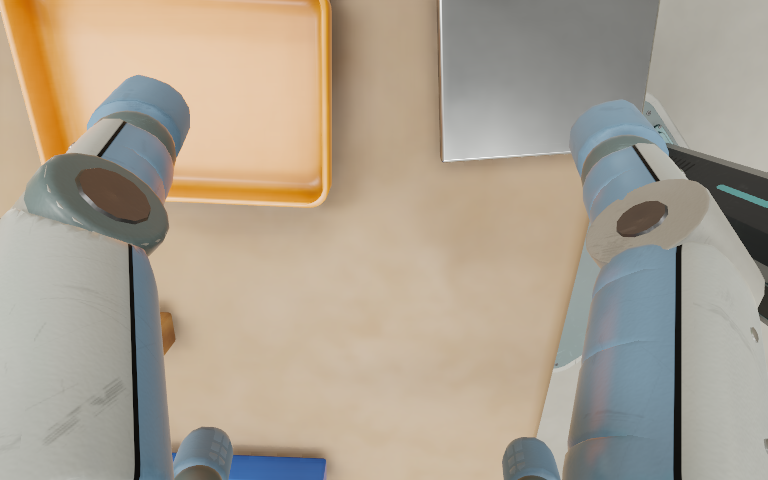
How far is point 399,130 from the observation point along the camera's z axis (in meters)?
0.223

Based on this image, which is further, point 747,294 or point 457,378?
point 457,378

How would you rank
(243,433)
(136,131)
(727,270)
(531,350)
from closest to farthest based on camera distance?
(727,270) < (136,131) < (531,350) < (243,433)

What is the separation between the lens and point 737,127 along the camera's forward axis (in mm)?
1017

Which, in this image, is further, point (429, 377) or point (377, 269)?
point (429, 377)

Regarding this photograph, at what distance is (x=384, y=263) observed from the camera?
0.252 m

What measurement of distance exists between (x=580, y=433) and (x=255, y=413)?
28.4cm

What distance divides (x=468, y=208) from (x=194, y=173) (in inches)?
5.89

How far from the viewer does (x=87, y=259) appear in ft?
0.202

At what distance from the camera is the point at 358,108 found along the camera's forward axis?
21.8 cm

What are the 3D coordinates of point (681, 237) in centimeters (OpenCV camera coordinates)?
(4.6, 0.0, 6.6)

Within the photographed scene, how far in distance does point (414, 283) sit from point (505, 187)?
7.6 centimetres

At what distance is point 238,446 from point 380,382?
119 millimetres

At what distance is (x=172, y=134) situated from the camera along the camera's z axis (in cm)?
11.0

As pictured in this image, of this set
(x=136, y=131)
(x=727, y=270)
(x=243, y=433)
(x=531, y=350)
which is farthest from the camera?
(x=243, y=433)

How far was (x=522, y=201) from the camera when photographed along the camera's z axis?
0.777ft

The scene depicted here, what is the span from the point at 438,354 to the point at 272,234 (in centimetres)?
13.0

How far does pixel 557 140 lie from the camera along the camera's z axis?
216 mm

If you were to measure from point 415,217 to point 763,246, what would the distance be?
0.474 metres

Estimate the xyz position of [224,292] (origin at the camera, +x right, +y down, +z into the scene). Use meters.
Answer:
(-0.097, 0.032, 0.261)

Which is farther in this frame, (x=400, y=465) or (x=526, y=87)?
(x=400, y=465)

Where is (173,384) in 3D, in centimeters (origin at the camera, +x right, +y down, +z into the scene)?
(-14.2, 9.7, 28.9)

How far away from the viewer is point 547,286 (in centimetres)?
25.7
